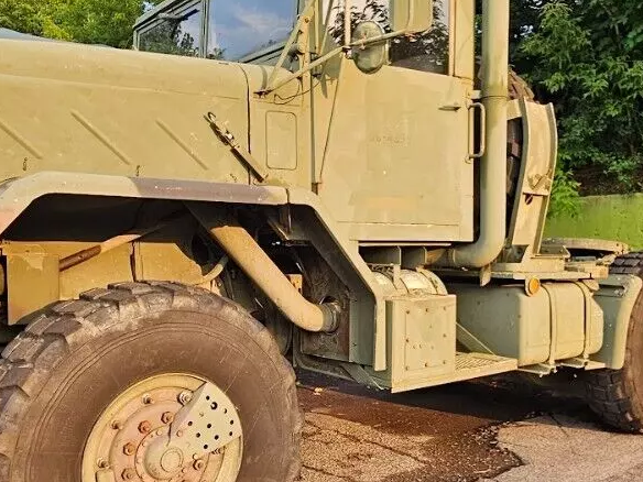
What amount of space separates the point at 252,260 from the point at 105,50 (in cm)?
110

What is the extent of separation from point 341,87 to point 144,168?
1084 mm

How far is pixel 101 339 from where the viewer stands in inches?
106

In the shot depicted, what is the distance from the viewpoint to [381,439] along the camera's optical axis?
16.9 ft

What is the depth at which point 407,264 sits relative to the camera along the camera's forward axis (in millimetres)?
4565

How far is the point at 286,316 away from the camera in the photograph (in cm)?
359

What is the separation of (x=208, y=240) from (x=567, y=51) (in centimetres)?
880

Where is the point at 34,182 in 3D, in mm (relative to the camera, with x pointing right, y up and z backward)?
(-919, 185, -2700)

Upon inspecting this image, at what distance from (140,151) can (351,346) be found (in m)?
1.28

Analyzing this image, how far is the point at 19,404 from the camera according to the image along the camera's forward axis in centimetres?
252

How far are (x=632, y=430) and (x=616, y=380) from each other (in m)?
0.42

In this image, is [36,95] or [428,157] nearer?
[36,95]

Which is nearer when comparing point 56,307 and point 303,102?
point 56,307

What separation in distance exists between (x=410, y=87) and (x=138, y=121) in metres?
1.49

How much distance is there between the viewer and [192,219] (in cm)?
356

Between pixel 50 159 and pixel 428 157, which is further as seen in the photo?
pixel 428 157

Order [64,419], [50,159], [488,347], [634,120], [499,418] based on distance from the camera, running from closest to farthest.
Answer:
1. [64,419]
2. [50,159]
3. [488,347]
4. [499,418]
5. [634,120]

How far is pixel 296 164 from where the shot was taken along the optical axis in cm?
387

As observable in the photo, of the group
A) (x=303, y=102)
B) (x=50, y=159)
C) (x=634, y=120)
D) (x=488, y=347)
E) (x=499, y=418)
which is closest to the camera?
(x=50, y=159)

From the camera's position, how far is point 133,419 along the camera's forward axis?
9.20 ft

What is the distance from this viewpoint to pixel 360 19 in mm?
3909

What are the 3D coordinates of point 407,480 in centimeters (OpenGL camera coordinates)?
(45, -126, -424)

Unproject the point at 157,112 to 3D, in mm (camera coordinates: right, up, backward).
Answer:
(-684, 533, -3530)
